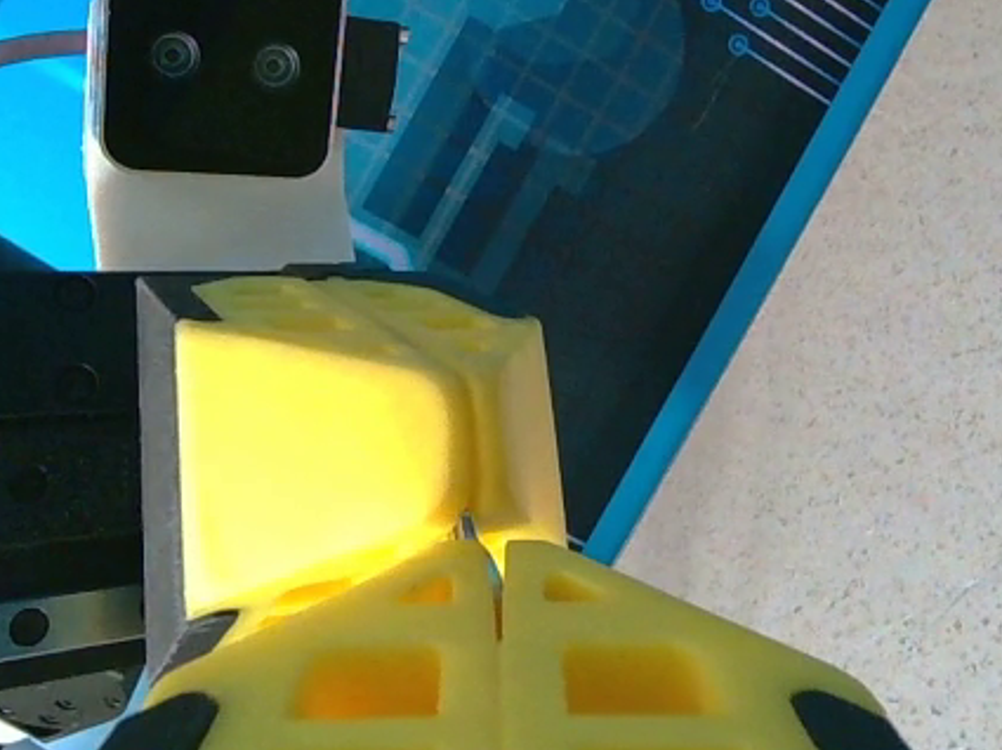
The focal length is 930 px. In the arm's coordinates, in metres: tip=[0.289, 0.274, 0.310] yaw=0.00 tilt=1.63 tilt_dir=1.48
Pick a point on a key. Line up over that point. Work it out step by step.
Key: pixel (470, 527)
Going straight down, the gripper lands at: (500, 590)
Error right in the image: about 0.002 m
Error up in the image: about 0.004 m
Image right, in the arm's axes = (cos(yaw), sin(yaw)) = (cos(0.00), sin(0.00)) = (1.000, 0.000)
Image up, in the arm's axes = (-sin(yaw), cos(yaw)) = (0.000, 1.000)
Move = error right * image right + error up * image up = 0.002 * (1.000, 0.000) + 0.004 * (0.000, 1.000) = (0.002, 0.004) m
Target = tip + move = (0.289, 0.274) + (0.002, 0.004) = (0.291, 0.278) m
Length of the move = sqrt(0.002^2 + 0.004^2) = 0.004 m
Lined up to begin with (within 0.02 m)? 0.004 < 0.02, so yes
